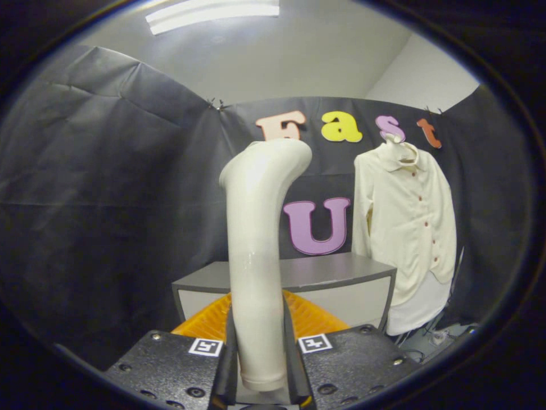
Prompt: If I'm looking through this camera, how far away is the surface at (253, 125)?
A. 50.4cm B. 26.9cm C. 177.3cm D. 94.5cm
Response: D

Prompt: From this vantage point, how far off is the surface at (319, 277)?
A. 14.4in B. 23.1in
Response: A

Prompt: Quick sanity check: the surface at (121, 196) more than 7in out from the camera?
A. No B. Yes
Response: B

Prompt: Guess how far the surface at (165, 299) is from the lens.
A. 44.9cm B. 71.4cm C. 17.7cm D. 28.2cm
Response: A

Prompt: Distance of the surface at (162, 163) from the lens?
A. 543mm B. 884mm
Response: A

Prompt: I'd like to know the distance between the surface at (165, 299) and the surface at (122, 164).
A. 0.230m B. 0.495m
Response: B

